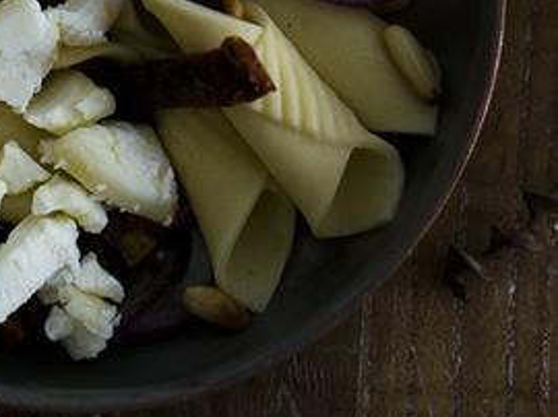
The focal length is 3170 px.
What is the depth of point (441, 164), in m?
0.654
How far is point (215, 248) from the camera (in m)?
0.664
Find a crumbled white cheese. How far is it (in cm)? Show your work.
Position in the image: (118, 166)
Opposite edges: (48, 139), (176, 195)
Apparent size = √((176 - 48)² + (195 - 139)²) = 140 px
Actual size ≈ 2.9 cm
Depth = focal length × actual size / apparent size = 3170 × 2.9 / 140 = 65.7 cm
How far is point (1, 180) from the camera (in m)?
0.649
